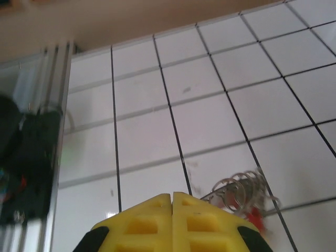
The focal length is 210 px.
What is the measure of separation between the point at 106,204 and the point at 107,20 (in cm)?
40.7

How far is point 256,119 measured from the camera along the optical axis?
321 millimetres

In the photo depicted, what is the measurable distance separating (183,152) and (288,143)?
0.491ft

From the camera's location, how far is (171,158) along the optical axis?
31.2 cm

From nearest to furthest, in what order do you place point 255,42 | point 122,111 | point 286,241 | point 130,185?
point 286,241, point 130,185, point 122,111, point 255,42

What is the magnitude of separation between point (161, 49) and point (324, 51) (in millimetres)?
305

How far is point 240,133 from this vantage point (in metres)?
0.314

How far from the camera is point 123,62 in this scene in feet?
1.458

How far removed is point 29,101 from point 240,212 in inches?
17.69

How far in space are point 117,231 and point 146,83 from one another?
35.9 centimetres

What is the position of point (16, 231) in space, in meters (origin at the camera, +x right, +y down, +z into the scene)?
(-0.216, 0.147, 0.293)

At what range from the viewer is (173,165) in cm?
30.6

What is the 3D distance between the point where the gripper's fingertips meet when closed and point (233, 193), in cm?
19.8

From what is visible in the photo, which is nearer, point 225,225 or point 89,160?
point 225,225

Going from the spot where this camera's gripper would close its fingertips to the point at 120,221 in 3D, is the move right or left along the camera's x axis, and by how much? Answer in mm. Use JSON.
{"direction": "left", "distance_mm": 17}

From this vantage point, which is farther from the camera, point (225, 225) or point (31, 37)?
point (31, 37)

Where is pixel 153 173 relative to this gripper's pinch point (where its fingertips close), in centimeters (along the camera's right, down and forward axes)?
(-2.2, 3.1, 21.2)

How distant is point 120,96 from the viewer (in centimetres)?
39.4

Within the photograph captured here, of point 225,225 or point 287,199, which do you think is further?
point 287,199

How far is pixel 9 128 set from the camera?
253mm

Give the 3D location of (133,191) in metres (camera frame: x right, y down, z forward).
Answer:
(-0.048, 0.090, 0.296)

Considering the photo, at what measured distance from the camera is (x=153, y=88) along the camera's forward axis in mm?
390

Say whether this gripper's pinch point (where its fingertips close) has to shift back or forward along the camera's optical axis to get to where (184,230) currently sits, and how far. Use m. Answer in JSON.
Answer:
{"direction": "back", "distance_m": 0.032}

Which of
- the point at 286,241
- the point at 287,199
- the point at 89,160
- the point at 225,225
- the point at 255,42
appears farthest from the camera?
the point at 255,42

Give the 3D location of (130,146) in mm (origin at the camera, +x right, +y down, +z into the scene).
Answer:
(-60, 30, 335)

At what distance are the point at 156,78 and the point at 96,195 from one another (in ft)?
0.763

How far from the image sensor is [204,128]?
1.076 feet
